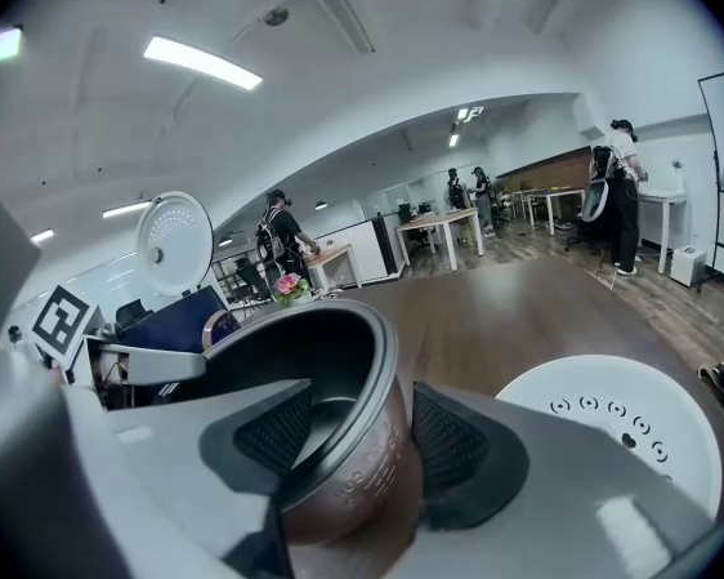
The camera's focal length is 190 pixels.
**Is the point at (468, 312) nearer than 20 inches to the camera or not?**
yes

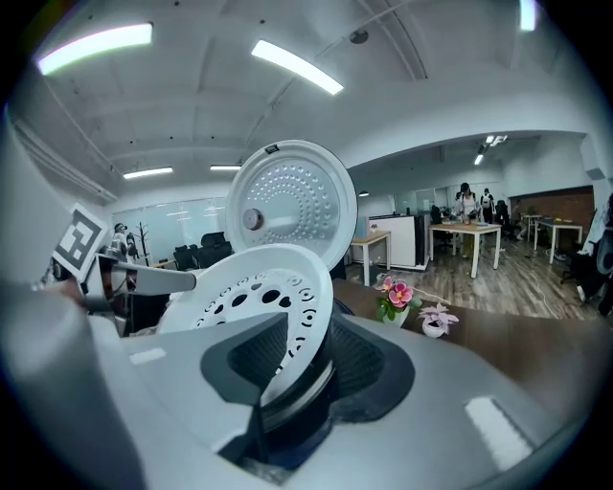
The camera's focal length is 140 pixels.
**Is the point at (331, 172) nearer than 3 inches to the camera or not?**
no

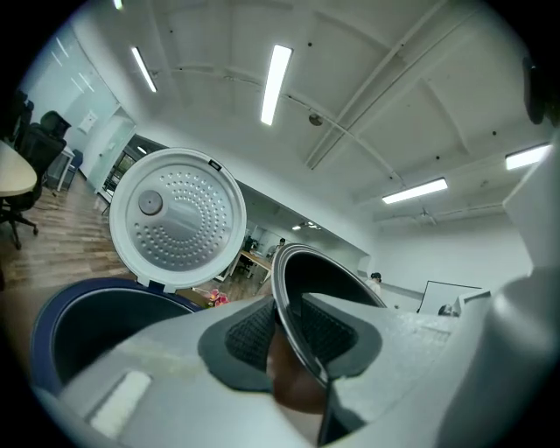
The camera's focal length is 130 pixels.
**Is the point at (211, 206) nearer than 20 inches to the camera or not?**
yes

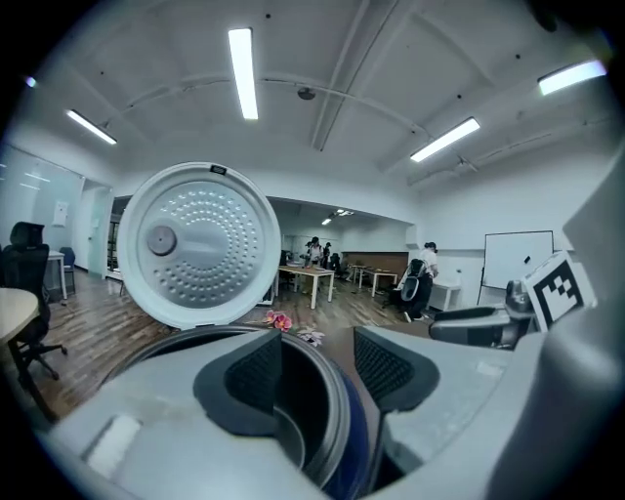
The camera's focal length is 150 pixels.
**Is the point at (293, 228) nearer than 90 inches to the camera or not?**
no

